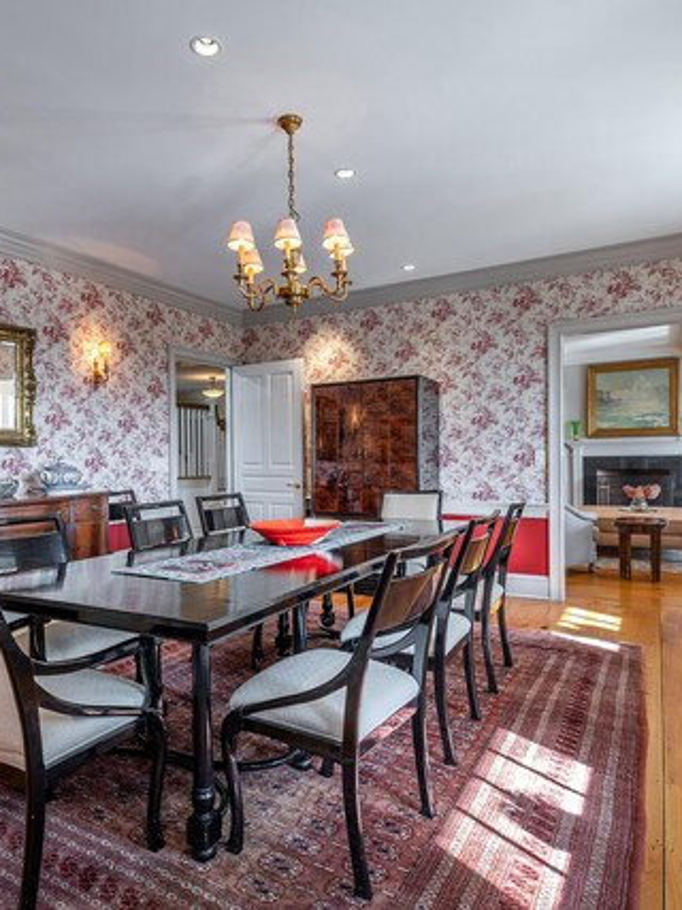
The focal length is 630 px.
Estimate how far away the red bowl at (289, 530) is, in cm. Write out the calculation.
Edges: (250, 527), (338, 527)
True size: about 37.9 cm
Size in pixels = 338 - 250 = 88 px
Depth = focal length * true size / size in pixels = 630 * 37.9 / 88 = 271.3 cm
